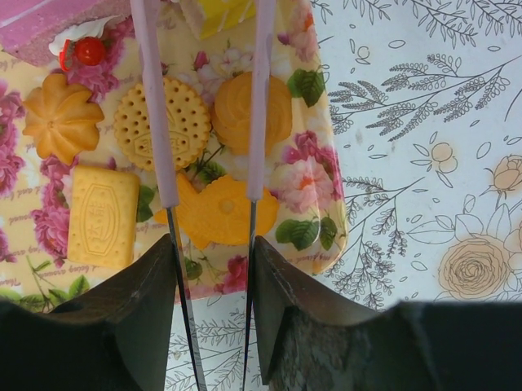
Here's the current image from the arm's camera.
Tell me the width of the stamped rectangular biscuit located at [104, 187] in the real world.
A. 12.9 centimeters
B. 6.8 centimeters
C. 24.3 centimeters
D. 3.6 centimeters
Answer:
D
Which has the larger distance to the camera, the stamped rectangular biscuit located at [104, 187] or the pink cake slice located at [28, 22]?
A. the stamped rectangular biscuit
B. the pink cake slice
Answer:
A
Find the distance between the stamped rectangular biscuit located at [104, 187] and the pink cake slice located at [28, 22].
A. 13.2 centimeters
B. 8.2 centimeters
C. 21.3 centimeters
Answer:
B
